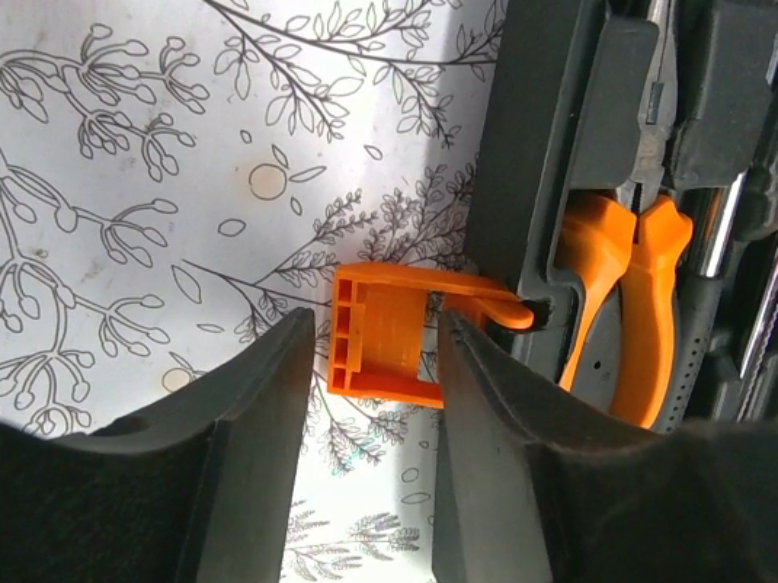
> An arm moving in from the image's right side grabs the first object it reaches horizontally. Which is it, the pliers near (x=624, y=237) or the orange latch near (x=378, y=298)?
the pliers
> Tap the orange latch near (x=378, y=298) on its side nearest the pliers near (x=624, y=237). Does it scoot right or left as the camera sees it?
left
